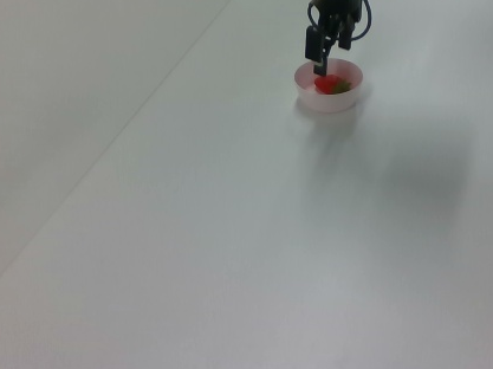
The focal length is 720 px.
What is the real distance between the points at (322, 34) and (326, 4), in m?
0.05
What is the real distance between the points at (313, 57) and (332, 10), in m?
0.08
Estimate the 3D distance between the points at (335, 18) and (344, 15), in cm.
3.1
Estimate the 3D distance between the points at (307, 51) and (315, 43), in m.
0.02
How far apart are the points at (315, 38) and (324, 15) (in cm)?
3.8
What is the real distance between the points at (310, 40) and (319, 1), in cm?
6.1
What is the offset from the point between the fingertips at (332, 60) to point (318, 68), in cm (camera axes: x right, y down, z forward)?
-2.8, 1.5, -4.6
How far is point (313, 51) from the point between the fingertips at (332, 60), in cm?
7.0
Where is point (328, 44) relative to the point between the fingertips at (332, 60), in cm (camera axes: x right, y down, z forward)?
-1.5, -2.1, -7.1
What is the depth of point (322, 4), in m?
1.11
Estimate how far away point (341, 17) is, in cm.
114.7
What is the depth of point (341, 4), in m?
1.10
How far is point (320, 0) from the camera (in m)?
1.10
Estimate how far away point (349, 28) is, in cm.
120.0
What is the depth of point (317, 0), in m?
1.11
